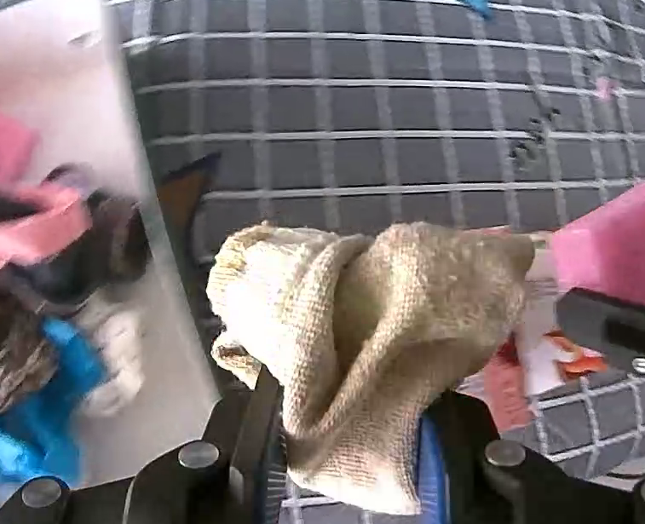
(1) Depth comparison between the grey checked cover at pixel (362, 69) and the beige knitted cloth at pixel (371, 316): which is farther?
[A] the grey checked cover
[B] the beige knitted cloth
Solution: [A]
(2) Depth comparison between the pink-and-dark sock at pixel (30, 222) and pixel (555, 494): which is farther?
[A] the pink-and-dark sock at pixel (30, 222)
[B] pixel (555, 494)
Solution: [A]
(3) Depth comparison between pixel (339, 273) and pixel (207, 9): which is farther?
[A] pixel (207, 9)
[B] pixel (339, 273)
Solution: [A]
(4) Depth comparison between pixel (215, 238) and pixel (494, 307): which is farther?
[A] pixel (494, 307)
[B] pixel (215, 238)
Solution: [B]
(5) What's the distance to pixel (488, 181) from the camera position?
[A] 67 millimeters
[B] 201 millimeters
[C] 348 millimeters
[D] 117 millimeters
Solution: [C]
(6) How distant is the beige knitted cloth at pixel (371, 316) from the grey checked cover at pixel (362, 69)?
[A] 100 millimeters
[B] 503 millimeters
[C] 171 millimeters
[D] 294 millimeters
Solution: [D]
